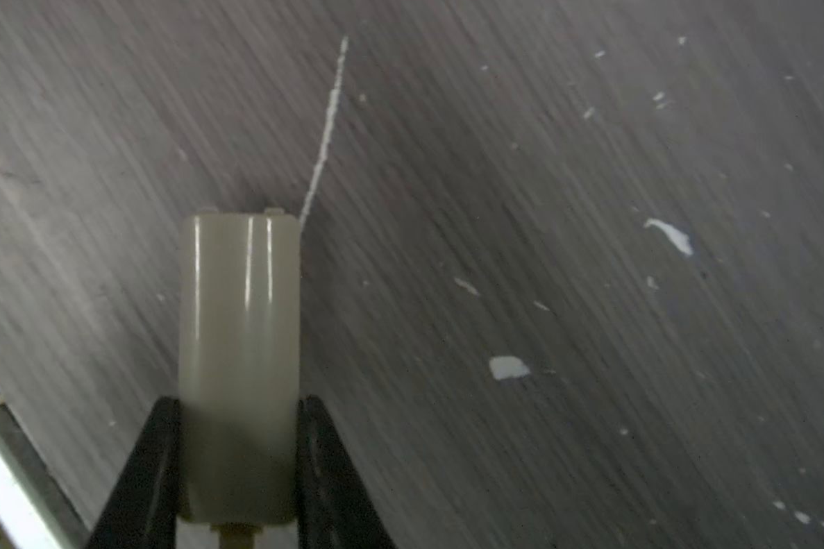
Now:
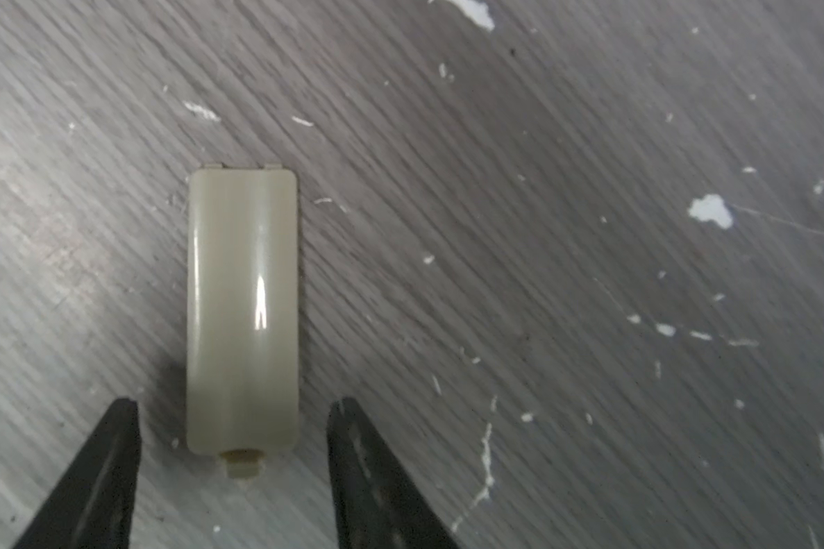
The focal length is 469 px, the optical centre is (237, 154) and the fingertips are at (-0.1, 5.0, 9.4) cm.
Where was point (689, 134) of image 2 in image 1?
out of view
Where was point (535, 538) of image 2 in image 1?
out of view
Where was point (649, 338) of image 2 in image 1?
[788, 522]
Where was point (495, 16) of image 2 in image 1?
[693, 245]
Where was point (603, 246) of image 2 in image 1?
[760, 442]
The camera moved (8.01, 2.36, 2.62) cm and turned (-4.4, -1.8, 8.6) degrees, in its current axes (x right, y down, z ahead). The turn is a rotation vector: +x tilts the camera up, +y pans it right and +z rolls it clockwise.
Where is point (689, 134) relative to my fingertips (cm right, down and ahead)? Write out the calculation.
Match in image 1: out of view, so can't triangulate
Depth by eye ≈ 11.1 cm
Right of the camera = (x - centre x) · depth / focal length = (689 - 237) · 11.1 / 469 = 10.7 cm
Down from the camera = (y - centre y) · depth / focal length = (134 - 154) · 11.1 / 469 = -0.5 cm
From the fingertips = (right, down, depth) - fingertips = (10.7, -0.5, 11.1) - (-0.1, 5.0, 9.4) = (10.8, -5.5, 1.7) cm
Would the fingertips close on that exact spot? no
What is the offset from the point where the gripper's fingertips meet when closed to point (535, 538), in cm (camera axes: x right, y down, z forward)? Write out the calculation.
Match in image 1: out of view, so can't triangulate
Depth by eye ≈ 11.3 cm
Right of the camera ≈ 7.3 cm
Down from the camera ≈ 8.7 cm
From the fingertips = (right, down, depth) - fingertips = (7.3, 8.7, 11.3) - (-0.1, 5.0, 9.4) = (7.4, 3.7, 1.9) cm
Would the fingertips close on that exact spot? no
